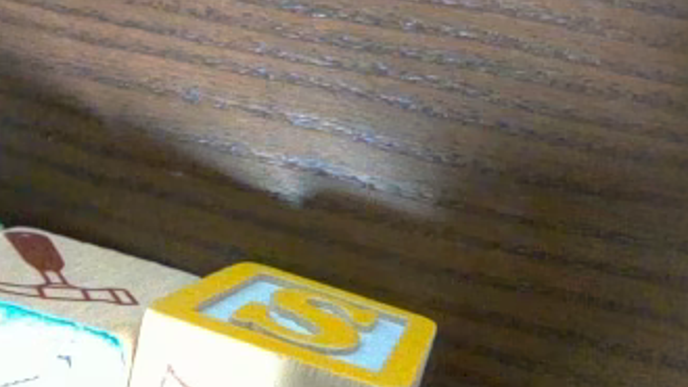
What's the distance to the surface at (132,114) from the camera position?
[A] 22.7 centimeters [B] 10.5 centimeters [C] 49.0 centimeters [D] 105.8 centimeters
[B] 10.5 centimeters

I want to know how far the surface at (132,114) is from the surface at (86,44).
1.2 centimeters

does the surface at (122,74) sit further than 14 centimeters away from the lens
[A] No [B] Yes
[A] No

Seen from the camera, which is farther off, the surface at (180,344) or the surface at (86,44)?
[A] the surface at (86,44) [B] the surface at (180,344)
[A] the surface at (86,44)

